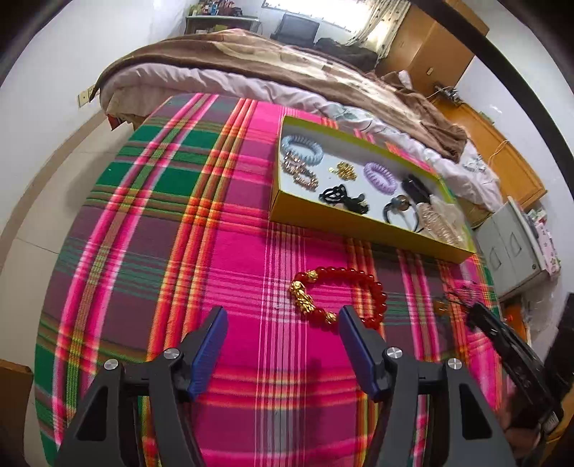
Checking: how far is the plaid cloth at pixel x=216, y=252 from the yellow-green shallow box at pixel x=359, y=224 in cm? Just the number.
11.9
Tell me the distance between the camera and the plaid cloth at pixel x=216, y=252. Use cm. Just the number.
15.5
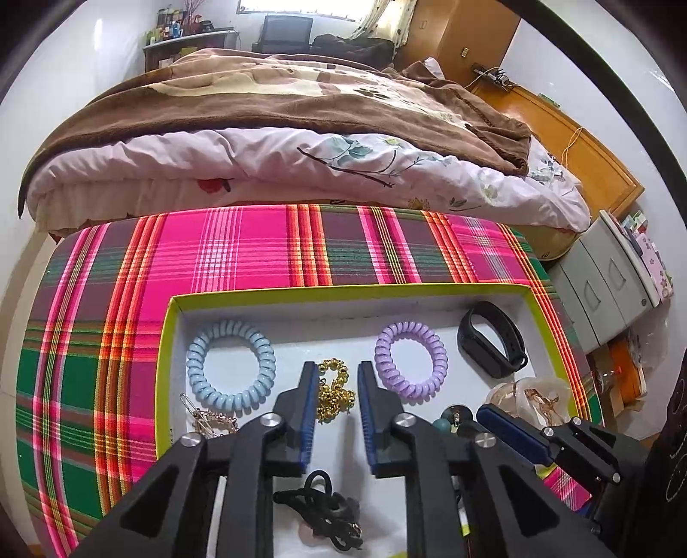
Checking: how far is the bed at pixel x=301, y=129 from the plaid cloth at pixel x=241, y=253 in cm? Just the number.
37.3
Tell me the distance between the camera and the pearl clip at pixel x=211, y=419. Use cm. Just the number.
11.9
